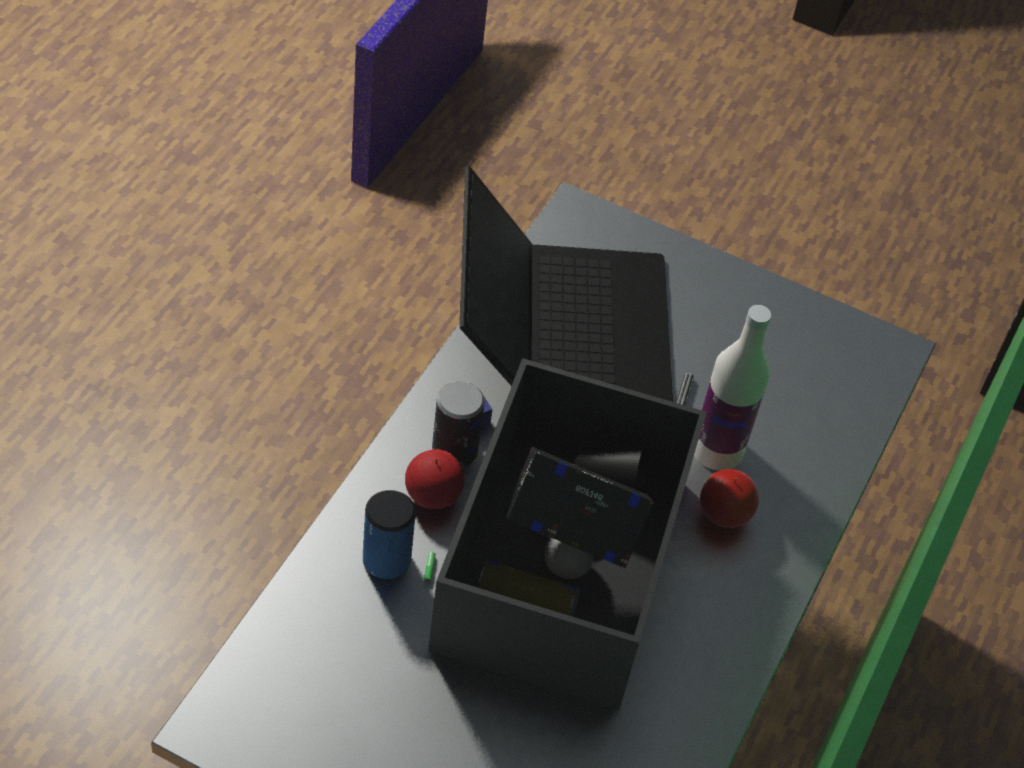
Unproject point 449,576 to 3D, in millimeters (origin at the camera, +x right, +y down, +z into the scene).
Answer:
(-79, 243, 2289)

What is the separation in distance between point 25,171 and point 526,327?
1511 mm

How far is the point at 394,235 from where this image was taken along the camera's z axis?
3.73 m

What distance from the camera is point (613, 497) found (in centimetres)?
234.6

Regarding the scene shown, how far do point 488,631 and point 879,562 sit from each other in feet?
4.15

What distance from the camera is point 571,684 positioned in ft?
7.63

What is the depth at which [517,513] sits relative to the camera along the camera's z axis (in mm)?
2340

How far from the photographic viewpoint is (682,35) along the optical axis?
4.21 metres

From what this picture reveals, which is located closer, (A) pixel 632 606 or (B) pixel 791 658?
(A) pixel 632 606

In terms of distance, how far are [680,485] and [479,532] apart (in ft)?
0.99

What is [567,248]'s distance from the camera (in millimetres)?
2825

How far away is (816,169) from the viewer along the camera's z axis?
3976 millimetres

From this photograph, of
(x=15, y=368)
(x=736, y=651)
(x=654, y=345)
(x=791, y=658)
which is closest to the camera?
(x=736, y=651)

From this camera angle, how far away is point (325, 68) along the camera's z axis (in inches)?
158.60

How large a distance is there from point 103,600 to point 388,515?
977mm

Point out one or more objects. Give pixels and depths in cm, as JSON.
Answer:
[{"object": "box", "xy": [578, 507], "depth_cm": 234.4}, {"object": "can", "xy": [388, 534], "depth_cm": 234.2}]

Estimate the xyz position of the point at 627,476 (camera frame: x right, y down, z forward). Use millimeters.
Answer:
(156, 125, 2457)

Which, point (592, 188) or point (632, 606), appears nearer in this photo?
point (632, 606)
